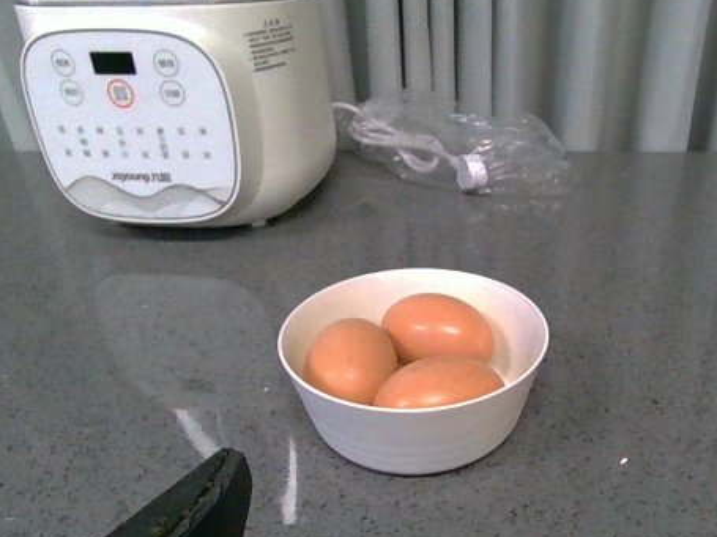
1. How much approach distance remains between the fingertips and the cooker at (174, 98)? (in centimetres)
35.6
2. How far apart are the fingertips and the egg at (440, 328)? (in centimetres)
19.2
3. Say whether the arm needs to shift left or right to align with the cooker at (174, 98).
left
4. How far from the tips of my gripper is the white bowl at (410, 429)? (in centimetres)
13.5
